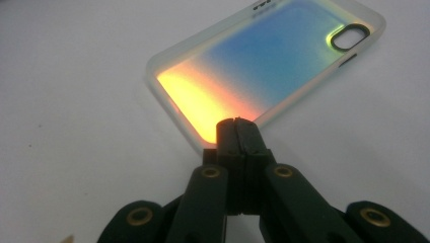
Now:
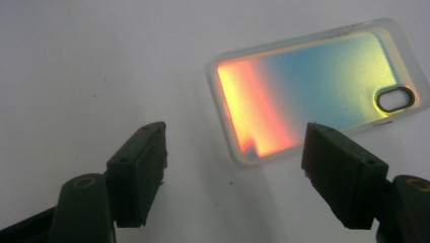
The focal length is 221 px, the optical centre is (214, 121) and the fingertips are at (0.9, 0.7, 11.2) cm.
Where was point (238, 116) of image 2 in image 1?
[190, 109]
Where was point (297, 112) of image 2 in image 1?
[254, 84]
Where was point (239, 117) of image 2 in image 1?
[192, 110]
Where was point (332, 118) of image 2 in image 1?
[293, 76]
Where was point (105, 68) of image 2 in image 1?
[40, 114]
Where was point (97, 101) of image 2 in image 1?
[35, 151]
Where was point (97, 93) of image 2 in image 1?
[33, 142]
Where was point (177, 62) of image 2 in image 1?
[114, 84]
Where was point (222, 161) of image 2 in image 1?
[183, 155]
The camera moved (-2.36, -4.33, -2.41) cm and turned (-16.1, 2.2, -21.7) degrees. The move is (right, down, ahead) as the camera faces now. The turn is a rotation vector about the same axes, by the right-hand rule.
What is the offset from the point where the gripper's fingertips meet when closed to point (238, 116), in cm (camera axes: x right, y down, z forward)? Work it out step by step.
Same point in image 1: (190, 109)
Lens distortion: small
Corrected for the turn = (190, 109) rotated by (16.1, -2.2, 21.7) degrees = (199, 35)
Shift in y = 35 - 116 = -81 px
Pixels from centre = 35 - 121 = -86 px
Depth = (focal length × move down - pixels from centre × move ahead) / shift = (221 × (-4.33) - (-86) × (-2.41)) / (-81) = (-956.93 - 207.26) / (-81) = -1164.19 / (-81) = 14.4 cm
Right of the camera = (x - centre x) × depth / focal length = (238 - 214) × 14.4 / 221 = 1.6 cm
Down from the camera = (y - centre y) × depth / focal length = (116 - 121) × 14.4 / 221 = -0.3 cm
Offset = (right, down, depth) - fingertips = (1.6, -0.3, 14.4) - (0.9, 0.7, 11.2) = (0.7, -1.0, 3.2) cm
Between the fingers? no
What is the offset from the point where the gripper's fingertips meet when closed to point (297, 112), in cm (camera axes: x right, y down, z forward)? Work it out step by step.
Same point in image 1: (254, 84)
Lens distortion: small
Corrected for the turn = (254, 84) rotated by (16.1, -2.2, 21.7) degrees = (272, 35)
Shift in y = 35 - 112 = -77 px
Pixels from centre = 35 - 121 = -86 px
Depth = (focal length × move down - pixels from centre × move ahead) / shift = (221 × (-4.33) - (-86) × (-2.41)) / (-77) = (-956.93 - 207.26) / (-77) = -1164.19 / (-77) = 15.1 cm
Right of the camera = (x - centre x) × depth / focal length = (297 - 214) × 15.1 / 221 = 5.7 cm
Down from the camera = (y - centre y) × depth / focal length = (112 - 121) × 15.1 / 221 = -0.6 cm
Offset = (right, down, depth) - fingertips = (5.7, -0.6, 15.1) - (0.9, 0.7, 11.2) = (4.8, -1.3, 3.9) cm
Between the fingers? no
